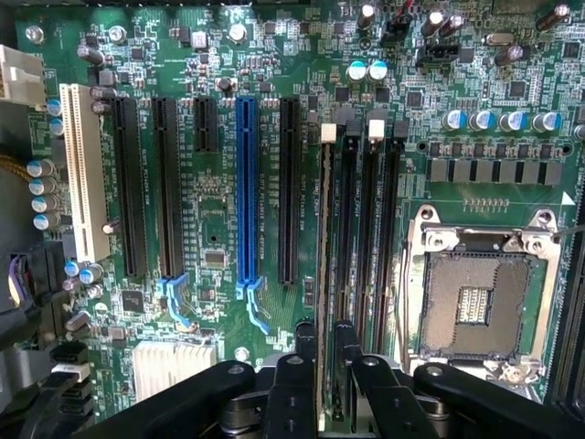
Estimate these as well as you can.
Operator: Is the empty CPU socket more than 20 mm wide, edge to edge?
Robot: yep
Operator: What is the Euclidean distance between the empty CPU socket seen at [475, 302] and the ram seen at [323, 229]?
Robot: approx 87 mm
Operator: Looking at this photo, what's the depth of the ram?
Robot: 179 mm, roughly.
